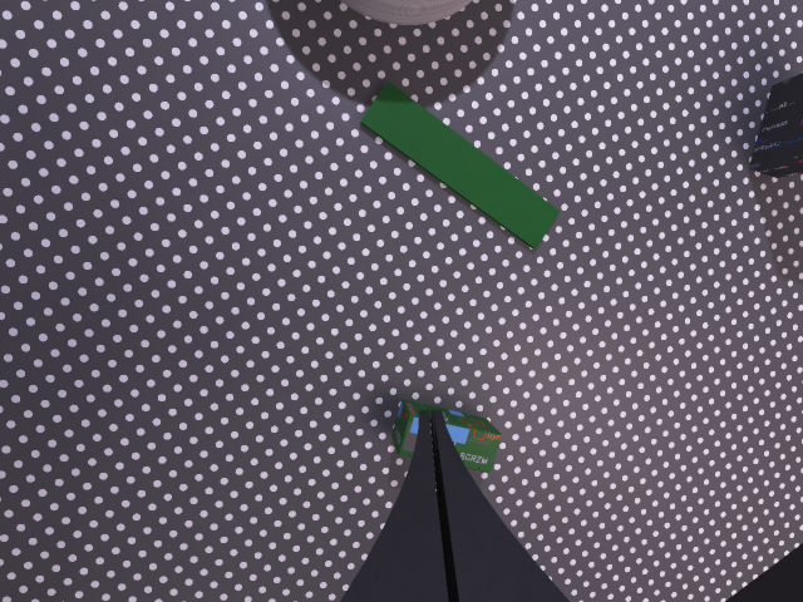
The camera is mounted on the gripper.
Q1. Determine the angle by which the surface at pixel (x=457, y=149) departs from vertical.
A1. 90°

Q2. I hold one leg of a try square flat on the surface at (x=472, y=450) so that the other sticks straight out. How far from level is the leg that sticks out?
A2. 90°

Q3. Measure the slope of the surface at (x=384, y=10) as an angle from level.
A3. 85°

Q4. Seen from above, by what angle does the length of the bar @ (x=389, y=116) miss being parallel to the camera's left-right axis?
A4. 33°

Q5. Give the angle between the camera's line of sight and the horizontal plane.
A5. 80°

